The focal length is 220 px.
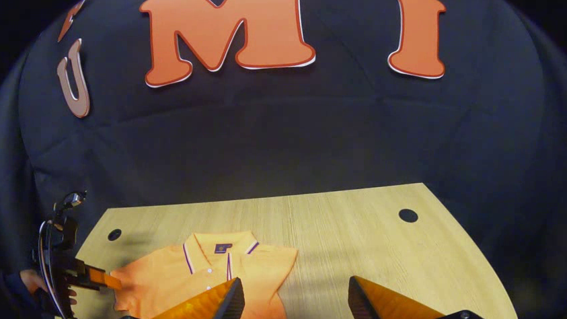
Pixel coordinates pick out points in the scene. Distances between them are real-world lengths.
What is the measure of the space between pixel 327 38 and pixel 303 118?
0.656 ft

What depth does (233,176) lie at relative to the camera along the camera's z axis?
1.790 ft

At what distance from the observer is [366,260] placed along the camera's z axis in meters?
0.359

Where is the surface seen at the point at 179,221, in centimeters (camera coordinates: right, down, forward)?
(-28.8, 18.4, 52.1)

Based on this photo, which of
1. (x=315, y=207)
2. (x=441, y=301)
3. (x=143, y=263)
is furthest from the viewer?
(x=315, y=207)

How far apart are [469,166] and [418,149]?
0.248 meters

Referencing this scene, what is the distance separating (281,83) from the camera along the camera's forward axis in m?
0.402

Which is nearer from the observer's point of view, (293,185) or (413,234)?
(413,234)

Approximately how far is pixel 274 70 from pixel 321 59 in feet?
0.306

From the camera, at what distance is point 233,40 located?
0.340 meters

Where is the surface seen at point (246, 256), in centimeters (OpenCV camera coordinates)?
(-7.8, 22.2, 39.5)

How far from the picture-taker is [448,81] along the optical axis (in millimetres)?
368

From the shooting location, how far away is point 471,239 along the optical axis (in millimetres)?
345

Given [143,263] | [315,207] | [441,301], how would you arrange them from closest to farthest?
[441,301] → [143,263] → [315,207]

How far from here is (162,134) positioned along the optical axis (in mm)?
462

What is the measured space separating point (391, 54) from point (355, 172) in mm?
348

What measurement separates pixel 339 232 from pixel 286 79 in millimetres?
387

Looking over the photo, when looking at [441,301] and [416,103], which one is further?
[416,103]

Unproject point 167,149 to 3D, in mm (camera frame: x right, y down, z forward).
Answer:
(-289, -38, 487)

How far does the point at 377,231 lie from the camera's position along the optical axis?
434mm

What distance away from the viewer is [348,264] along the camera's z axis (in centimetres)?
35.8

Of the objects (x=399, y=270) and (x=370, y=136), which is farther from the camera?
(x=370, y=136)

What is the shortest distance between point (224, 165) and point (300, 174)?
19.2cm
